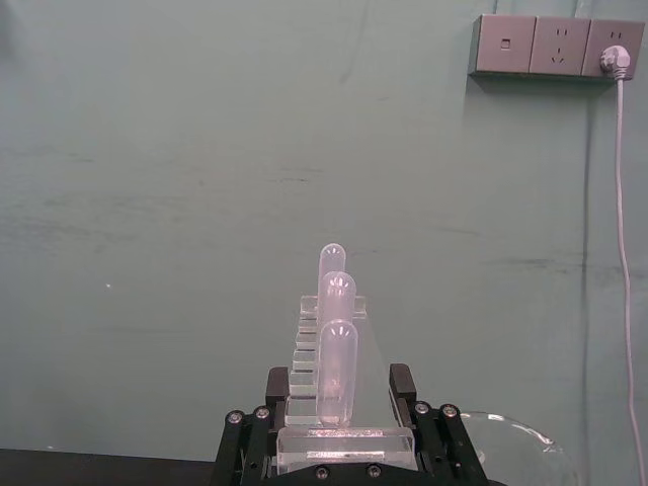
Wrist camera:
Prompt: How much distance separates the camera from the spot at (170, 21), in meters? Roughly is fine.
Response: 0.66

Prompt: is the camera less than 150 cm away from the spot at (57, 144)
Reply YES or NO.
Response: YES

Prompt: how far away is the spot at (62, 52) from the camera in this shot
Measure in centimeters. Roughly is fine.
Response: 67

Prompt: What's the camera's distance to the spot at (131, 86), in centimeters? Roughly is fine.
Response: 67

